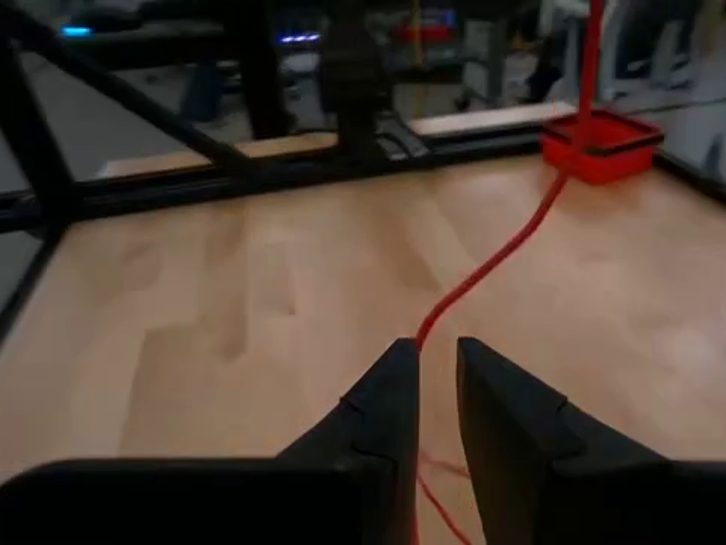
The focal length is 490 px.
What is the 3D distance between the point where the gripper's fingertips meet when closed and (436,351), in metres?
0.275

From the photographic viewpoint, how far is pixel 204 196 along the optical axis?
61.0 cm

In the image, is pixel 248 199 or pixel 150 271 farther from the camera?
pixel 248 199

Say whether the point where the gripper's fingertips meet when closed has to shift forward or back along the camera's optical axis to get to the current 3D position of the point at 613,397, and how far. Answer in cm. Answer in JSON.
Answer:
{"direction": "forward", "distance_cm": 22.1}

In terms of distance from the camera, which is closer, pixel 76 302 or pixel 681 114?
pixel 76 302

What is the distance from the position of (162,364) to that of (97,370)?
0.168 ft

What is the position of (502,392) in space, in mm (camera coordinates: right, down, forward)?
(22, 19, 76)

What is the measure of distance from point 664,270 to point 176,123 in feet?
1.743

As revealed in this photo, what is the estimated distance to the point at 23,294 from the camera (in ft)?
1.588

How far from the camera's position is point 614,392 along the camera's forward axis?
1.091 feet

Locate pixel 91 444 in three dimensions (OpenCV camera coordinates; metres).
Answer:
(-0.181, 0.115, 0.336)

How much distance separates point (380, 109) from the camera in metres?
0.606

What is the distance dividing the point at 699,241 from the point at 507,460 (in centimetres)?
51.2

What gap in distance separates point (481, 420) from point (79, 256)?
1.811 feet

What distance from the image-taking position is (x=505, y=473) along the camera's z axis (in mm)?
73

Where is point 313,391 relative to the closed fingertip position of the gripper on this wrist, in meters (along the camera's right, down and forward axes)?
(-0.052, 0.067, 0.248)

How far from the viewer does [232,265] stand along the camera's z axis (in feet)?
1.628

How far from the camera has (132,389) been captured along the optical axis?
0.372 meters

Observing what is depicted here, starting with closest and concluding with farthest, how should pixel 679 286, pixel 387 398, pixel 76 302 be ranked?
1. pixel 387 398
2. pixel 679 286
3. pixel 76 302

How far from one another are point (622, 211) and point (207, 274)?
444mm

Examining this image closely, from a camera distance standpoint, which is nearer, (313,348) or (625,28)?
(313,348)

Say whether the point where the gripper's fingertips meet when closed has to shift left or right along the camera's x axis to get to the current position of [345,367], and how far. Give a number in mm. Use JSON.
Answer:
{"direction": "left", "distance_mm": 29}

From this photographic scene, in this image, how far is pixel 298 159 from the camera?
65.3 cm

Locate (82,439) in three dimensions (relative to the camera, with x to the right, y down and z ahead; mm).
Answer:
(-189, 113, 339)

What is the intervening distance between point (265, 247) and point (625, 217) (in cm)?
38.7

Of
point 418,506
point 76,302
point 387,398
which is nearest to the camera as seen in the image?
point 387,398

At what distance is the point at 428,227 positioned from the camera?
0.525m
